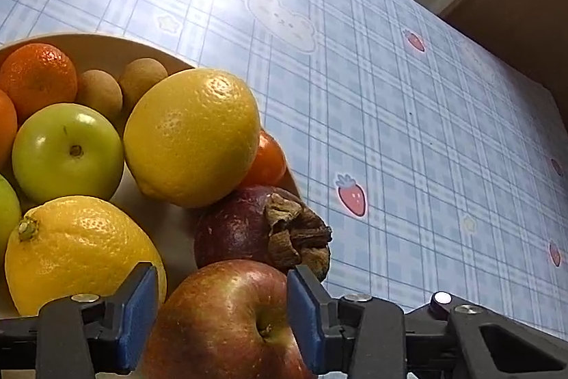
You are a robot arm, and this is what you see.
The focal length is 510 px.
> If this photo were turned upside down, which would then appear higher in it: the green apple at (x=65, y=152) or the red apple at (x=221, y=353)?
The red apple
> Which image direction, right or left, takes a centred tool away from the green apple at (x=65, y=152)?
Right
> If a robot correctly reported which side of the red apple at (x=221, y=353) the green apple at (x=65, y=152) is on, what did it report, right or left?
Left
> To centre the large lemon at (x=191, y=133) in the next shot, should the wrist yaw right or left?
Left
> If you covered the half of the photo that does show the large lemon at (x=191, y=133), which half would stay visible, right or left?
Right
